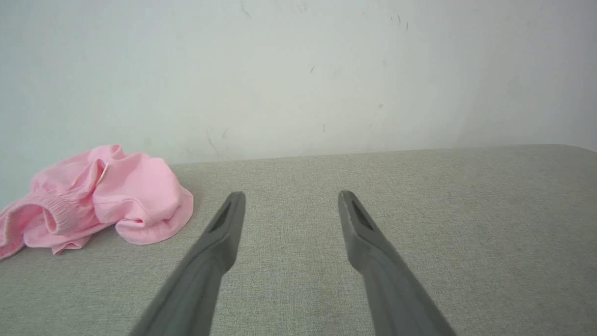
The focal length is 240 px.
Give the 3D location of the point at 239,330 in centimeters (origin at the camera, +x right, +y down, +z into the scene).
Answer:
(-4.7, 13.0, 19.5)

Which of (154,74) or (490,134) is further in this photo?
(490,134)

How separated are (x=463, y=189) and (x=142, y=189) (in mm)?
411

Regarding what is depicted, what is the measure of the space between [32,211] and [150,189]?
11.4 cm

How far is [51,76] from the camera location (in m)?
0.456

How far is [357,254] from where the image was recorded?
8.0 cm

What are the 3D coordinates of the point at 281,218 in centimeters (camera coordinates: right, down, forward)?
(-2.1, 6.0, 29.4)

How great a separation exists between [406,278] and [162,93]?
55.9cm

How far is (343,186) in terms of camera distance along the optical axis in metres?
0.343

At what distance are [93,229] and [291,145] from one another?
39.8 cm

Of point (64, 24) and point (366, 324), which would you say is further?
point (64, 24)

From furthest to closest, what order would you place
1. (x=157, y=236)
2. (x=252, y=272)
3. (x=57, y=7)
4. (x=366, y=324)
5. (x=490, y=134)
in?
(x=490, y=134) > (x=57, y=7) > (x=157, y=236) > (x=252, y=272) > (x=366, y=324)

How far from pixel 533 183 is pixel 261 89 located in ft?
1.588

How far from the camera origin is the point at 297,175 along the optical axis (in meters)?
0.375

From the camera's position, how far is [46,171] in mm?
264

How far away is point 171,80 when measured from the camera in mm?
479

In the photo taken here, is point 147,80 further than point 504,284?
Yes

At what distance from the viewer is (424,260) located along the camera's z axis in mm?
236

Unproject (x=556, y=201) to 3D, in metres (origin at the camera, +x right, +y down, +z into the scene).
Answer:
(0.338, 0.045, 0.299)

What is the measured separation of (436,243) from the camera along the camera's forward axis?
252 mm

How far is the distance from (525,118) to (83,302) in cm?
88.5

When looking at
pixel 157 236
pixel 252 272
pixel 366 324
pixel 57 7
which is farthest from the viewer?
pixel 57 7

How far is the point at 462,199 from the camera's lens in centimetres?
30.7
